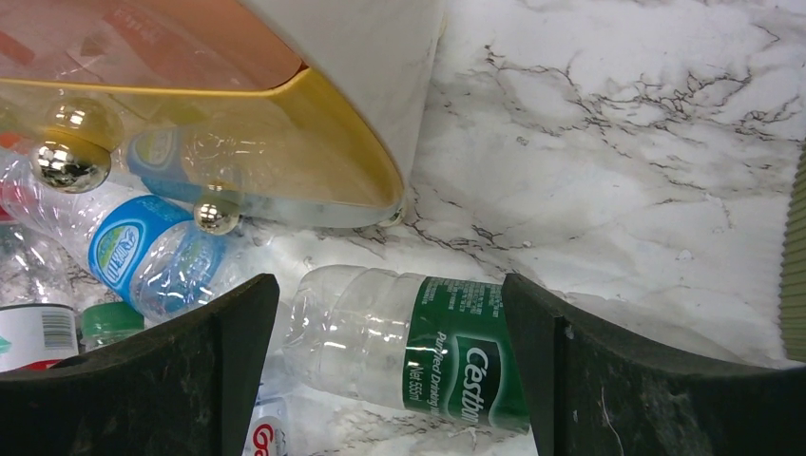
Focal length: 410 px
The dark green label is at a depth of 0.169 meters.
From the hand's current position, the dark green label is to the right.
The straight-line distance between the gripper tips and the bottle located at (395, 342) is 0.045 meters.
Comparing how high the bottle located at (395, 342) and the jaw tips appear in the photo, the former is lower.
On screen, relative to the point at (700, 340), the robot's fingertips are higher.
